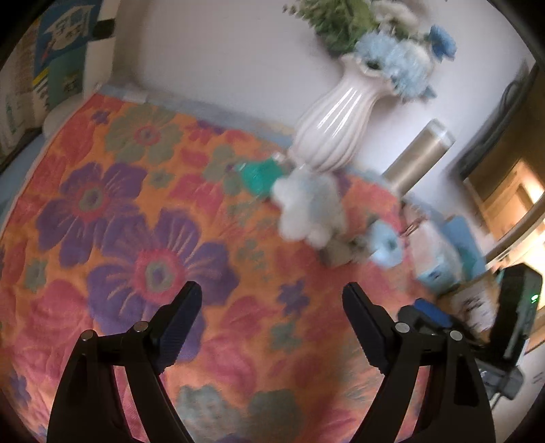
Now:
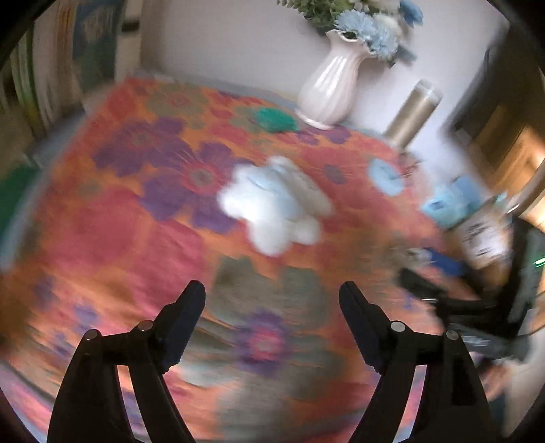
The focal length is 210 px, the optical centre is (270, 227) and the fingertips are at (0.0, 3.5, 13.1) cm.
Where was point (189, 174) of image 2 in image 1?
[143, 270]
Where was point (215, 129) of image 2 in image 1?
[184, 187]
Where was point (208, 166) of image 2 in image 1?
[168, 256]
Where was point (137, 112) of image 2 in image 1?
[94, 152]
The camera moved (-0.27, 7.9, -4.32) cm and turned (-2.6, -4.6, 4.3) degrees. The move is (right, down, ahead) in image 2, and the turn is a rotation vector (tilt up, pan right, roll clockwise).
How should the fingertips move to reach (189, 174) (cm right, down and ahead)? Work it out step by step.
Match in image 1: (143, 270)
Lens distortion: too large to triangulate
Depth by eye: about 17.8 cm
Right of the camera: about -7.4 cm
Down from the camera: about -4.8 cm
From the fingertips = (right, down, depth) - fingertips = (-7.4, -4.8, 17.8) - (0.0, 3.5, 13.1) = (-7.4, -8.3, 4.7) cm
Between the fingers? no
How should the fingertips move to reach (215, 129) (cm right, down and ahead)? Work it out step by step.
Match in image 1: (184, 187)
Lens distortion: too large to triangulate
Depth by eye: about 22.8 cm
Right of the camera: about -6.6 cm
Down from the camera: about -11.9 cm
From the fingertips = (right, down, depth) - fingertips = (-6.6, -11.9, 22.8) - (0.0, 3.5, 13.1) = (-6.6, -15.4, 9.7) cm
Between the fingers? no
